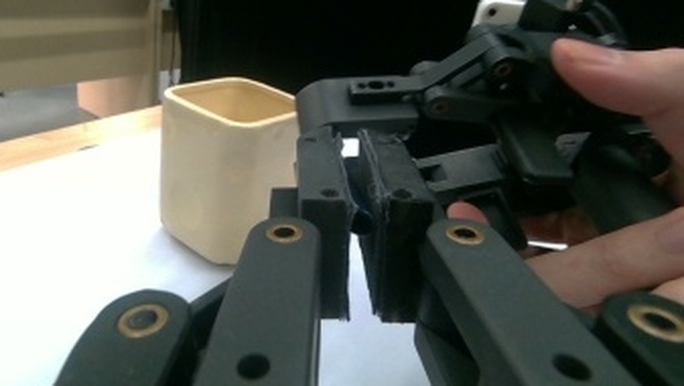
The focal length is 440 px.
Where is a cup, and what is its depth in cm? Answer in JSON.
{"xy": [222, 167], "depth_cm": 27.3}
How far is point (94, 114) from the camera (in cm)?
213.6
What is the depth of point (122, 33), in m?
1.724
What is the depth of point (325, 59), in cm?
125.1
